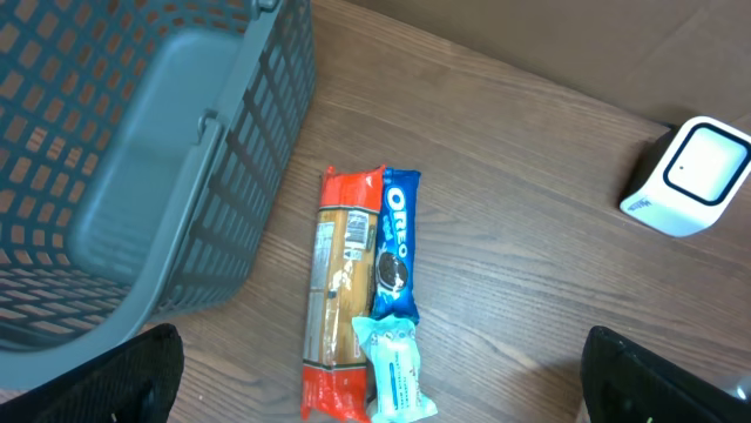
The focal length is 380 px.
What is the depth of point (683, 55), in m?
0.443
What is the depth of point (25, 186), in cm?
40.2
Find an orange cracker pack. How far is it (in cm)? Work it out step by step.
Position in the image: (340, 297)
Edge pixels: (310, 291), (371, 294)
Span in pixels = √((371 − 310)² + (294 − 291)²) = 61 px
Actual span ≈ 7.2 cm
Distance from the camera = focal length × actual span / span in pixels = 380 × 7.2 / 61 = 44.9 cm
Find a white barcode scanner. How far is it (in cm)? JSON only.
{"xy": [692, 169], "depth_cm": 44.8}
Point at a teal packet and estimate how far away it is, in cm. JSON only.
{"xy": [400, 405], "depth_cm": 41.0}
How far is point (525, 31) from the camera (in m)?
0.508
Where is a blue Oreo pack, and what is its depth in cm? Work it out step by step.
Position in the image: (394, 240)
Edge pixels: (395, 313), (405, 170)
Span in pixels = √((405 − 395)² + (313 − 170)²) = 143 px
Actual span ≈ 17.8 cm
Distance from the camera = focal length × actual span / span in pixels = 380 × 17.8 / 143 = 47.3 cm
